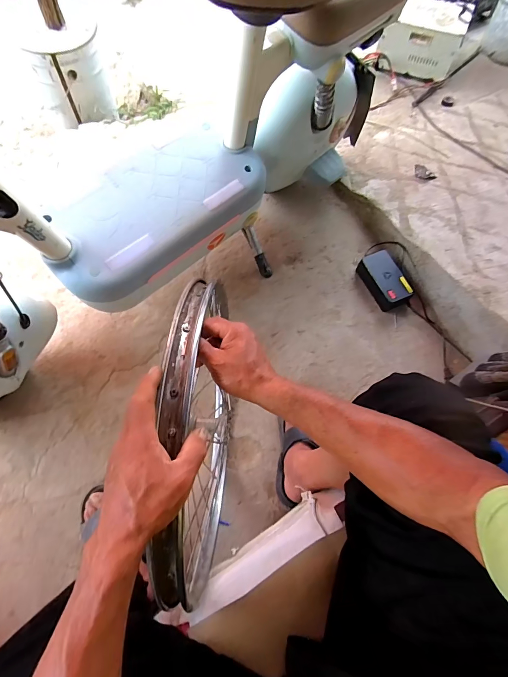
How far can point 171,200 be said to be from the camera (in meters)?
0.71

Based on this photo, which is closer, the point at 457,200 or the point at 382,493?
the point at 382,493

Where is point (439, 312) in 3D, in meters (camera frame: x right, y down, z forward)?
(0.534, -0.074, 0.965)

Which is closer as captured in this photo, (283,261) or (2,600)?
(2,600)

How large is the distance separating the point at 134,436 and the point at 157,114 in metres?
1.37

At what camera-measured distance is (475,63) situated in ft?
4.73

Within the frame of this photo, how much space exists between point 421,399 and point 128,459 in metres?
0.32

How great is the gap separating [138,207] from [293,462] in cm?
62.8

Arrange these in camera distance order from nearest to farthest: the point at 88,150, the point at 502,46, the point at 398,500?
the point at 398,500
the point at 88,150
the point at 502,46

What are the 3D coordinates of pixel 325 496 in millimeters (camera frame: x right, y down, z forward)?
(133, 294, 621)

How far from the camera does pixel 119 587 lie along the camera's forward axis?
27.6cm

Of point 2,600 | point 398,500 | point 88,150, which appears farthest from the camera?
point 88,150

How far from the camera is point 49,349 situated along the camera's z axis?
89.8 cm

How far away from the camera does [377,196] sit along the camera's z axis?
1.05 meters

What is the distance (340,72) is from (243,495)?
93.0cm

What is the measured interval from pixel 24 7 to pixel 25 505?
2.38 m

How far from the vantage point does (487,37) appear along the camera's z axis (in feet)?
4.66

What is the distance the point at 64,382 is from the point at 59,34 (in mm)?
1143

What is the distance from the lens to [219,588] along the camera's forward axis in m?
0.51

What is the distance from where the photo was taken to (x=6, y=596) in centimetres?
69.7

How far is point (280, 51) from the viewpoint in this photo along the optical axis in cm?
63.1

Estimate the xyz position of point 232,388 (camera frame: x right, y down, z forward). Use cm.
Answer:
(-2.5, 5.8, 38.6)

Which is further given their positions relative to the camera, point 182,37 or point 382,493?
point 182,37
